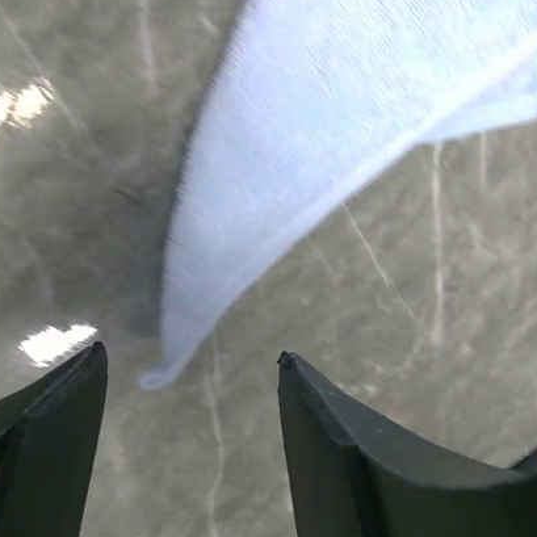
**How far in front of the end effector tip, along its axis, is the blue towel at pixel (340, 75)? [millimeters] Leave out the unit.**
119

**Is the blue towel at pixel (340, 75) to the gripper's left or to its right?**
right

